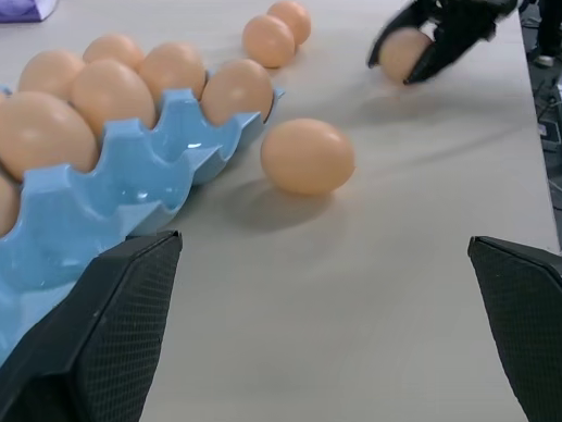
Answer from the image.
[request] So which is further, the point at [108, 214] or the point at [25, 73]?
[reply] the point at [25, 73]
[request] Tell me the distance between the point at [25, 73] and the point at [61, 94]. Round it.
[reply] about 0.03m
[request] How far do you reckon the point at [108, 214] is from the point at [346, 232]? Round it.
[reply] about 0.11m
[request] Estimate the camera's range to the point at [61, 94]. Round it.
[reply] about 0.23m
